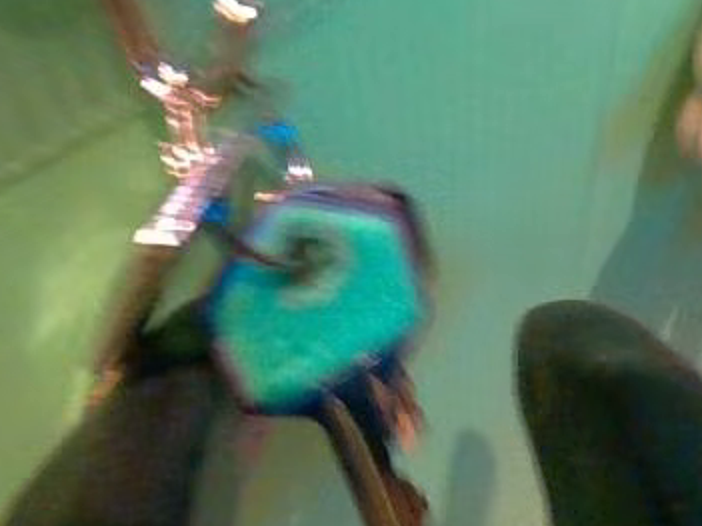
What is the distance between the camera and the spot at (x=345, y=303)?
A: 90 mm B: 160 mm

A: 90 mm

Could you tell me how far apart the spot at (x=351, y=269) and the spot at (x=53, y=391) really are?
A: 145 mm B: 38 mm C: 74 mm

B: 38 mm

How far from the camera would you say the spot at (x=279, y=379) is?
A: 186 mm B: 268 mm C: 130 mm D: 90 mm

D: 90 mm

